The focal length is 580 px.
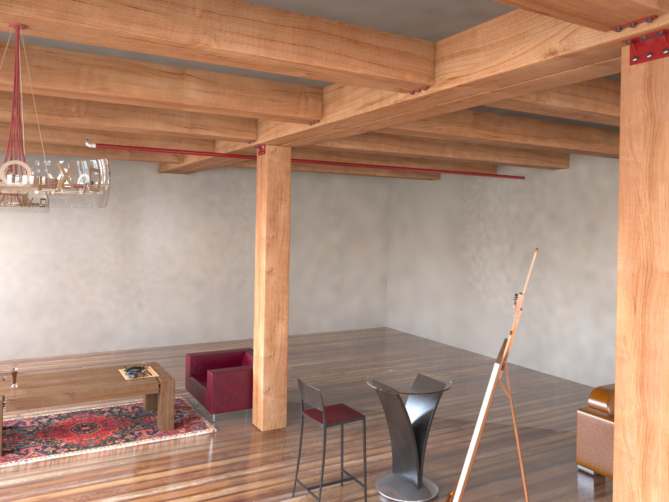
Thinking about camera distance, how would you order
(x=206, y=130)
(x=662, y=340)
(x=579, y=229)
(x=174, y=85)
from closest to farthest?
1. (x=662, y=340)
2. (x=174, y=85)
3. (x=206, y=130)
4. (x=579, y=229)

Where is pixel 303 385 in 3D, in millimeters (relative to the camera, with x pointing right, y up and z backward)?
(-249, -1290, -4637)

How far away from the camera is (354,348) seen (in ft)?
34.1

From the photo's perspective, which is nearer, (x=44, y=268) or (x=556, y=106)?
(x=556, y=106)

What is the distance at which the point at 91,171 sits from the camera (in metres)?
2.51

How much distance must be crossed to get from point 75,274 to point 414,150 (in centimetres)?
606

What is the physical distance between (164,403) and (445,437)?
3004mm

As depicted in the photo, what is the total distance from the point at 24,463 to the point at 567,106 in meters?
5.57

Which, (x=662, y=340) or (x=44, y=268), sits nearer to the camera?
(x=662, y=340)

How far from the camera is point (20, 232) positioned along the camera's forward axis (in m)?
9.19

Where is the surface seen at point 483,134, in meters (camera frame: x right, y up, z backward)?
(1.48, 0.89, -5.76)

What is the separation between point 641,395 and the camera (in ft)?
8.25

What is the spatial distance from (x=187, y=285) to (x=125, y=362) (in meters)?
1.86

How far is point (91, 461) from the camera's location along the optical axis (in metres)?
5.38

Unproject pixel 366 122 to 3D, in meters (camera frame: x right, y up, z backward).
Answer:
(0.26, 0.83, -4.73)

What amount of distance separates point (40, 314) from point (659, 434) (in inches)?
363

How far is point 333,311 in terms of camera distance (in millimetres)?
12006

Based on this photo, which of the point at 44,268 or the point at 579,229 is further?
the point at 44,268

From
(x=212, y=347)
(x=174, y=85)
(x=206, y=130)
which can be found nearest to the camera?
(x=174, y=85)

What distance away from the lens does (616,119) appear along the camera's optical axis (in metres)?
4.61

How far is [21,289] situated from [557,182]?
853cm

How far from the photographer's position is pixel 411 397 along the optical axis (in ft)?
16.9

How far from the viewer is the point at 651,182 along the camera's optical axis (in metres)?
2.49
